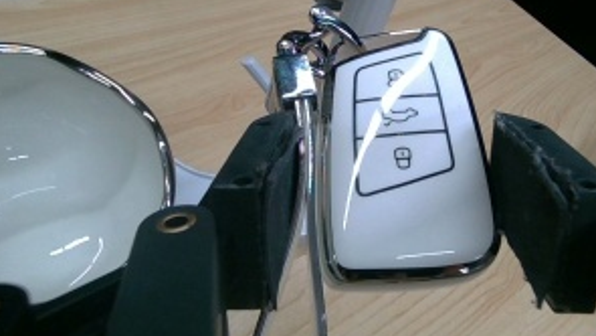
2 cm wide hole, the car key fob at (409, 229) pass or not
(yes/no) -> no
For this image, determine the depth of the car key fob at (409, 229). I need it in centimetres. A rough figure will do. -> approx. 9 cm
